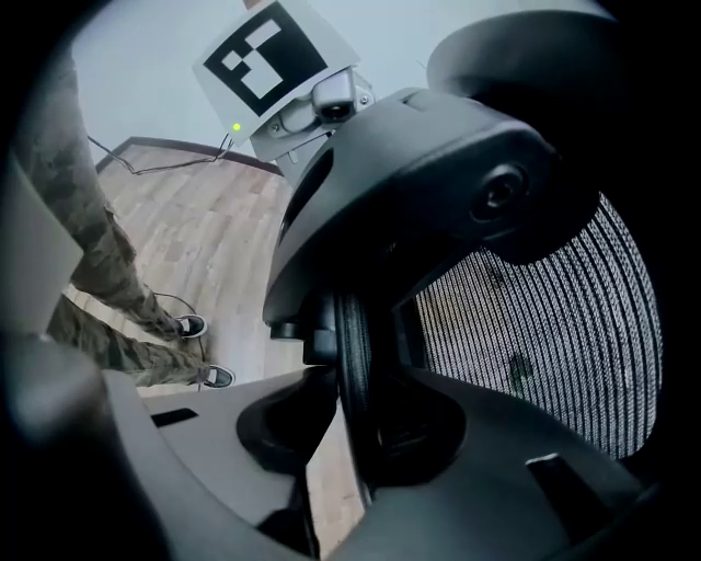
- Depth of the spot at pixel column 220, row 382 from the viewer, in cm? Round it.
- around 56 cm
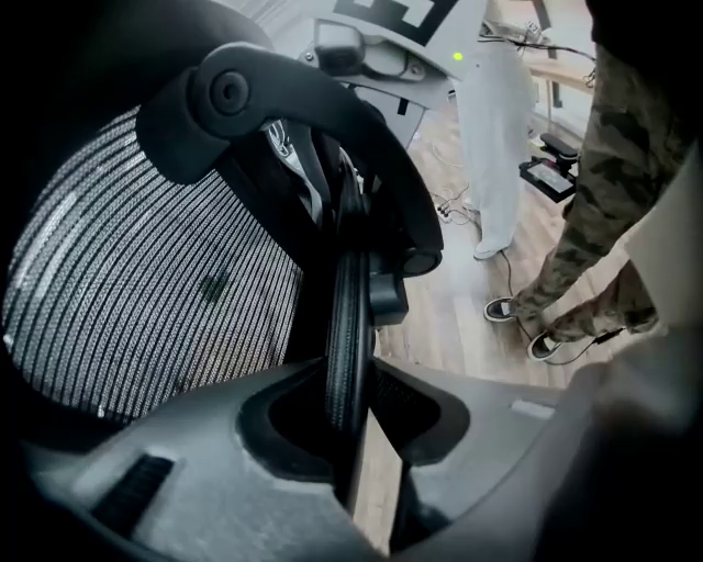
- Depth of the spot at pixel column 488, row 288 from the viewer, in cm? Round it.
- around 71 cm
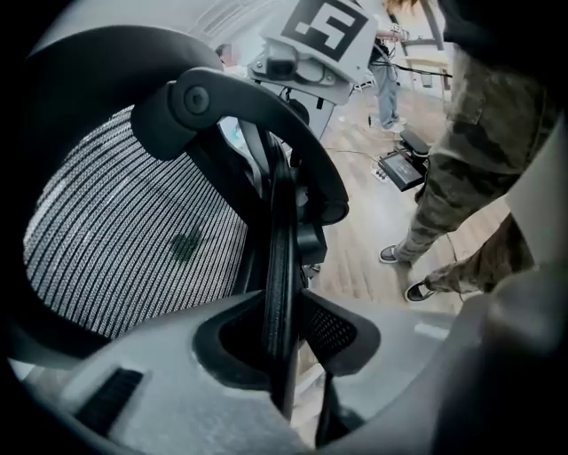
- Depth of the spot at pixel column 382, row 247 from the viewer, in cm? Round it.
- around 75 cm
